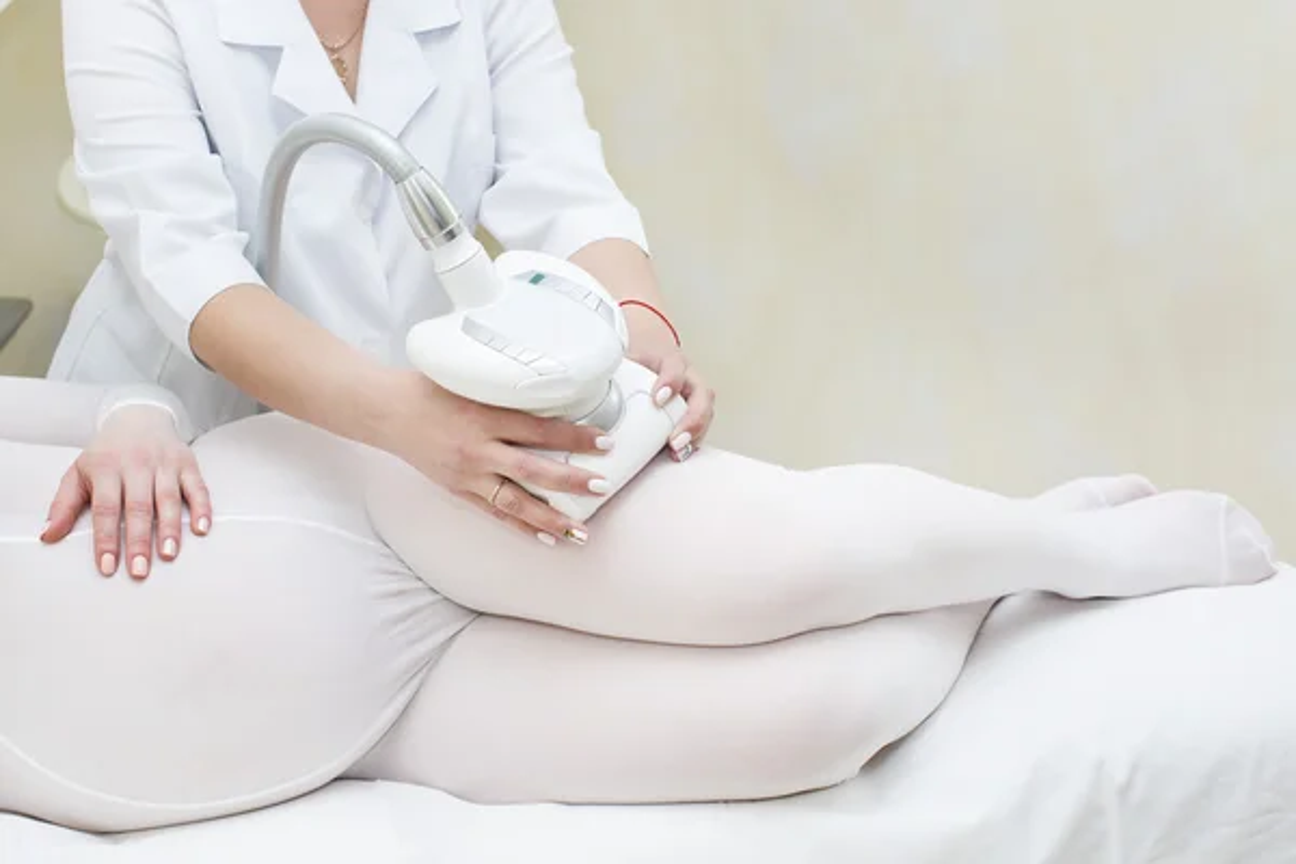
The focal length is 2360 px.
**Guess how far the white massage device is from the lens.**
Around 1.78 m.

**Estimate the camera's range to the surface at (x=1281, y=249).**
Around 2.60 m.

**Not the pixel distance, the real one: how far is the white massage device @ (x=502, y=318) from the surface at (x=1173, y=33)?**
Around 1.14 m.

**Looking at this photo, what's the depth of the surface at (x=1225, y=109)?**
Around 2.61 m.

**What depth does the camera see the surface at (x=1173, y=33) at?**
Around 2.62 m.

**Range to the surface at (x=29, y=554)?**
Around 1.84 m.

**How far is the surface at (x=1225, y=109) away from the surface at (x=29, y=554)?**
Around 1.44 m.

